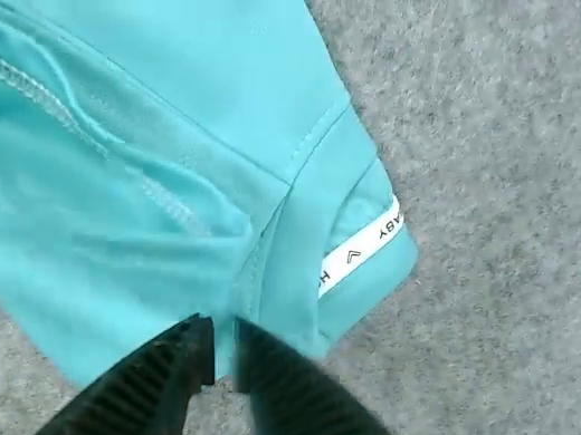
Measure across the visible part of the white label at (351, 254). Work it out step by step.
Actual span ≈ 3.8 cm
Endpoints: (321, 282), (400, 210)
Span in the image = √((400 − 321)² + (282 − 210)²) = 107 px
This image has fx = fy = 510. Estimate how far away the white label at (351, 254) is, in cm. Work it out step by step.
Distance = focal length × actual span / span in the image = 510 × 3.8 / 107 = 18.1 cm
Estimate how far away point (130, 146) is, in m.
0.15
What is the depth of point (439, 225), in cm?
19.1
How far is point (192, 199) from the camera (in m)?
0.15
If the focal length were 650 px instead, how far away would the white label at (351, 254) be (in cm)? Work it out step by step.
Distance = focal length × actual span / span in the image = 650 × 3.8 / 107 = 23.1 cm
